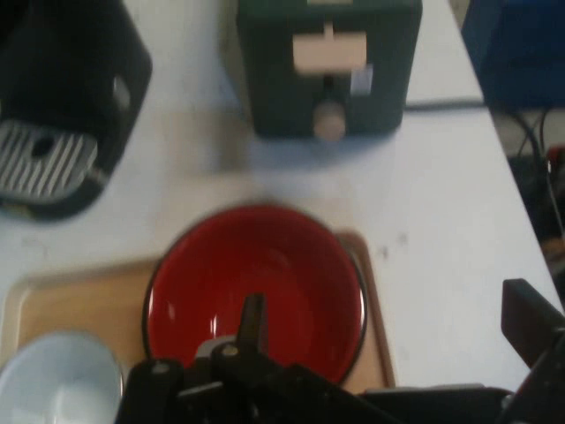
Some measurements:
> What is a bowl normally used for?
A bowl is normally used for holding or serving food.
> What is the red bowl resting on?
A wooden tray
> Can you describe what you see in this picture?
A red bowl and a pale round container sit on a wooden tray on a white table, with a dark green appliance and a black machine behind them and dark gripper parts in front.
> Looking at this photo, what's the depth of the point seen at (56,380) in mm?
397 millimeters
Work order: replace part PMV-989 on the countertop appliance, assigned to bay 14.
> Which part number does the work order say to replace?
PMV-989
> In the actual world, the point seen at (56,380) is how far from the red bowl seen at (265,283) in mm?
169 millimeters
> Depth to the red bowl seen at (265,283), please. (in mm)
425 millimeters
> The surface at (498,98) vs the surface at (307,87): is the first one nearer the camera? (yes/no)
no
